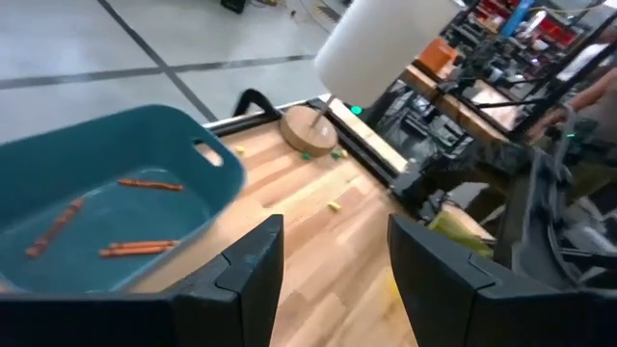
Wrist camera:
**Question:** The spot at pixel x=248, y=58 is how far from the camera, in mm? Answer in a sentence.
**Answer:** That's 2876 millimeters.

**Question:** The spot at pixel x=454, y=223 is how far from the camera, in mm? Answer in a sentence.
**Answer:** That's 714 millimeters.

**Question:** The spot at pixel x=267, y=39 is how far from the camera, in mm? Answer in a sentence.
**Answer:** That's 3350 millimeters.

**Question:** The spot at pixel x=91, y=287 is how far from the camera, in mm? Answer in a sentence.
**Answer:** That's 366 millimeters.

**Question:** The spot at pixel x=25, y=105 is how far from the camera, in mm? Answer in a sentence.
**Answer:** That's 1494 millimeters.

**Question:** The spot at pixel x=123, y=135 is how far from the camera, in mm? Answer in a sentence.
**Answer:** That's 438 millimeters.

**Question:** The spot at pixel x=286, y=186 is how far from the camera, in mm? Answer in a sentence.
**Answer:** Its depth is about 634 millimeters.

